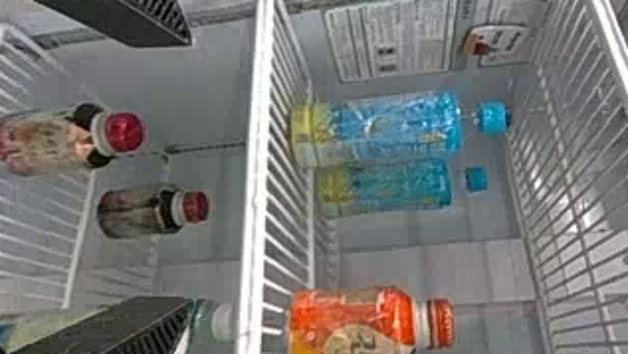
Estimate how far from the lens pixel (x=490, y=327) is.
(A) 57.9 cm (B) 120.7 cm (C) 27.8 cm (D) 251.6 cm
A
Pixel (x=199, y=339) is how far from pixel (x=302, y=129)?
(A) 27.5 cm (B) 16.0 cm
A
For this image, determine the depth of pixel (x=367, y=285).
(A) 210.0 cm (B) 61.2 cm (C) 92.3 cm (D) 139.2 cm
B
Using depth, how far is pixel (x=490, y=327) from pixel (x=115, y=212)?
(A) 51.5 cm (B) 77.1 cm
A
What depth would a depth sensor at the camera report for pixel (x=302, y=129)?
(A) 27.7 cm (B) 60.5 cm (C) 40.9 cm (D) 18.7 cm
C
From this vantage point, how far off is pixel (x=26, y=84)?
(A) 21.2 cm (B) 73.1 cm (C) 32.0 cm (D) 48.4 cm
D
